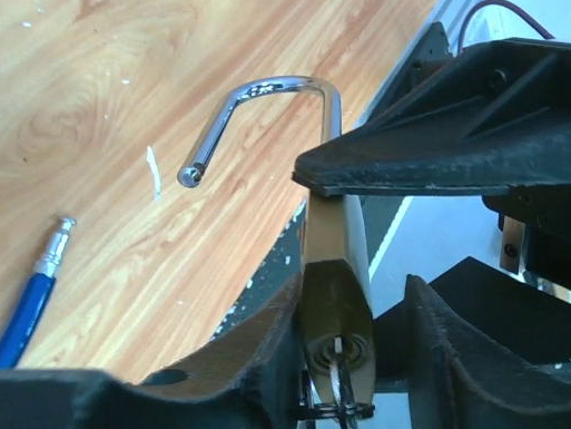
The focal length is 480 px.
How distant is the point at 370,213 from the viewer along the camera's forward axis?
1.571 ft

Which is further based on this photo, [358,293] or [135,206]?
[135,206]

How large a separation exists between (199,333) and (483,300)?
0.235 m

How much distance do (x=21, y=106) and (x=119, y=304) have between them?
12.0 cm

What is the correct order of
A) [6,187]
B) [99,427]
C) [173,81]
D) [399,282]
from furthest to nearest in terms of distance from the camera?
1. [399,282]
2. [173,81]
3. [6,187]
4. [99,427]

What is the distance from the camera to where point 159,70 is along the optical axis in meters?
0.316

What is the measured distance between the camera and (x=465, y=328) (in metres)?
0.095

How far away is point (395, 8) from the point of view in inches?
19.88

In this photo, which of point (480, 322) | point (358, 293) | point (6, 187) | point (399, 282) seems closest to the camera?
point (358, 293)

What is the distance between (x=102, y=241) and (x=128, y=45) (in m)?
0.116

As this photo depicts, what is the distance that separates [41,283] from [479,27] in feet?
2.119

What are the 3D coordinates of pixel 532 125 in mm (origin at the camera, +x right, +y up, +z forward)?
(62, 22, 112)

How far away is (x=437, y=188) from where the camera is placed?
107 millimetres

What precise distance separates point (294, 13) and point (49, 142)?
0.718 ft

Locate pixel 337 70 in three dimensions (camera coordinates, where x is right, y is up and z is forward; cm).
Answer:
(4.9, 13.1, 43.9)

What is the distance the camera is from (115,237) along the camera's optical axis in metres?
0.300

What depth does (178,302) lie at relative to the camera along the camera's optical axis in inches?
13.05

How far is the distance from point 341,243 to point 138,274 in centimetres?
22.7

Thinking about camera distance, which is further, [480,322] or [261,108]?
[261,108]

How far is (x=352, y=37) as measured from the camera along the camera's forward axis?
1.488 feet

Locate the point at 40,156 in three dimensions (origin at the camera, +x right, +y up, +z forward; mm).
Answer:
(-125, 30, 270)

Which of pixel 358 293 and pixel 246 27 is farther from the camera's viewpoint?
pixel 246 27

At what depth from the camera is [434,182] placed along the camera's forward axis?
106 mm
